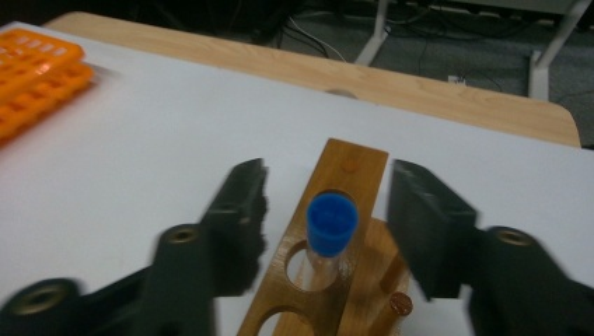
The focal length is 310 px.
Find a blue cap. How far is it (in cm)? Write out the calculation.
Position in the image: (332, 217)
Endpoints: (332, 193), (332, 255)
Size in pixels = 255 - 193 = 62 px
True size ~ 2.0 cm
Distance from the camera = focal length * true size / size in pixels = 310 * 2.0 / 62 = 10.0 cm
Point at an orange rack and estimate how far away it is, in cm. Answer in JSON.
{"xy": [44, 73], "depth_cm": 31.3}
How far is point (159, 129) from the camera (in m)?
0.314
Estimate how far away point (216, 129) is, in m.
0.310
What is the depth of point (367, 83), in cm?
38.3
